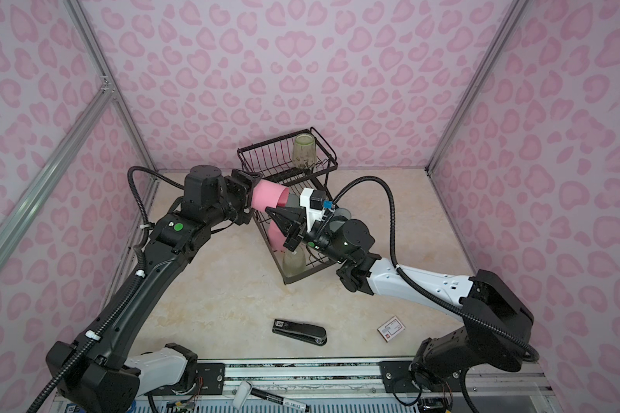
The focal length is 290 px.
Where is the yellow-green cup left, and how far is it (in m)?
(304, 144), 0.912 m
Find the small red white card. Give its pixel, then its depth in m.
(393, 327), 0.822 m
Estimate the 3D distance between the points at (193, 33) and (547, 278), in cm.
117.5
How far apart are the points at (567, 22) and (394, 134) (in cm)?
53.5
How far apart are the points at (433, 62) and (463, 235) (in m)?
0.619
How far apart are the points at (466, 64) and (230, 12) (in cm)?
74.9
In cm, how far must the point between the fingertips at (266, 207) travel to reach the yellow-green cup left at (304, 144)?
33.2
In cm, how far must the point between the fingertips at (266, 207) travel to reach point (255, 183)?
6.4
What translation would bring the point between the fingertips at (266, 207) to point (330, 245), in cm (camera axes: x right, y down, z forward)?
13.7, 8.0, -3.4
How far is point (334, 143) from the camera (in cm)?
117.1
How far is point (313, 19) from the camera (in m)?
0.835
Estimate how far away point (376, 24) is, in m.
0.845
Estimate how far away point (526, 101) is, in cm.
80.6
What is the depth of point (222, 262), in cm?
96.4
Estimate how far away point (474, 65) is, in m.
0.928
